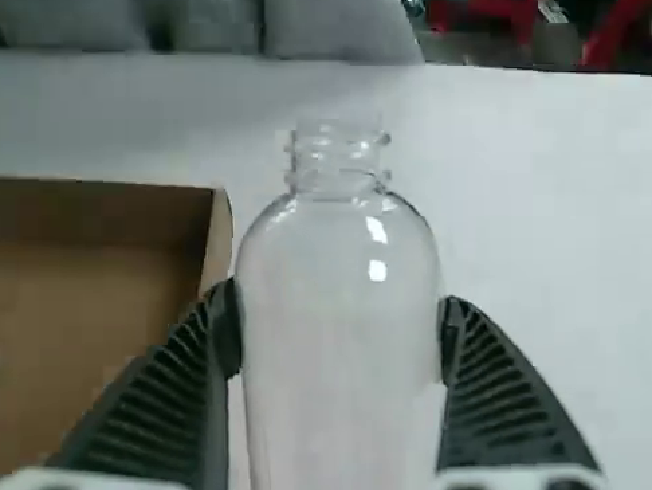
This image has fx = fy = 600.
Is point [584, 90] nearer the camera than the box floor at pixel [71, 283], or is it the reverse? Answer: the box floor at pixel [71, 283]
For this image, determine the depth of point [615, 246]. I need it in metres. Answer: 0.381 m
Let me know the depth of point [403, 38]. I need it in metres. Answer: 0.478 m
